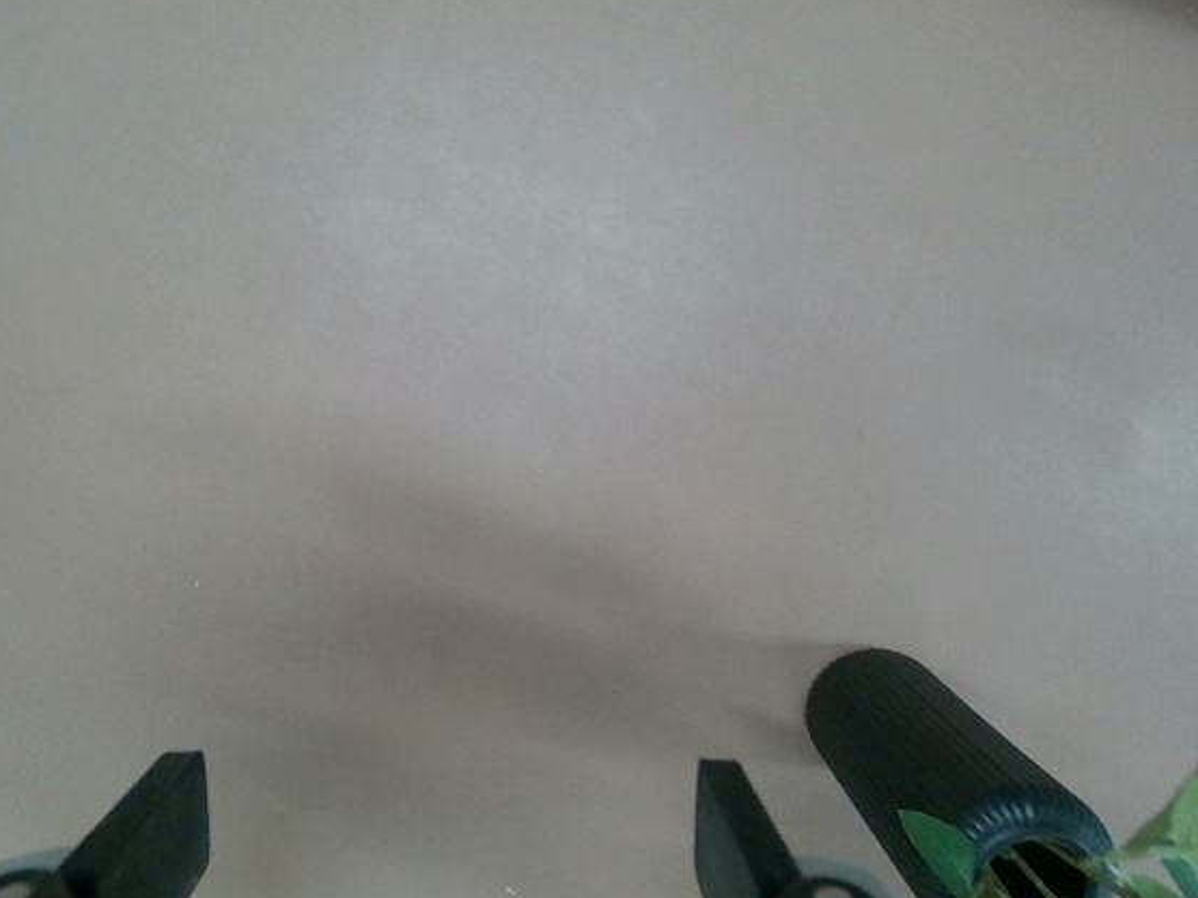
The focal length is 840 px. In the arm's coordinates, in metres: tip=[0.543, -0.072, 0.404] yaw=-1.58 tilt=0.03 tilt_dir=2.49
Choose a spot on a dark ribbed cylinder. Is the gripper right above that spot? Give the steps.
Dark ribbed cylinder: at (903, 744)
Going straight down, the gripper lands at: (502, 477)
Offset right in the image ≈ 0.226 m
Offset up in the image ≈ -0.138 m
Image right, in the arm's axes = (cos(yaw), sin(yaw)) = (cos(-1.58), sin(-1.58)) = (-0.009, -1.000)
Image up, in the arm's axes = (-sin(yaw), cos(yaw)) = (1.000, -0.009)
Move = offset right × image right + offset up × image up = 0.226 × (-0.009, -1.000) + (-0.138) × (1.000, -0.009) = (-0.140, -0.225) m
Target = tip + move = (0.543, -0.072) + (-0.140, -0.225) = (0.403, -0.297) m
Distance to move = √((-0.140)² + (-0.225)²) = 0.265 m
Lined up (within 0.02 m)? 0.265 ≥ 0.02, so no
